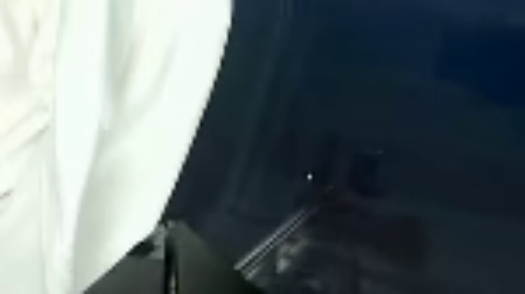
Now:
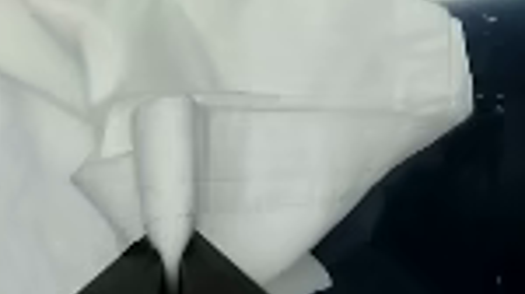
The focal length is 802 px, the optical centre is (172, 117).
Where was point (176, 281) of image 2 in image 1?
on the gripper
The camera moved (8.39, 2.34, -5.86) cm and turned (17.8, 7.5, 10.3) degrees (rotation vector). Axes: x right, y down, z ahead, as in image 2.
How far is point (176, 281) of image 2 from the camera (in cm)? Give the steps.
In image 1: it moves with the camera, so can't triangulate
Depth ~ 16.9 cm
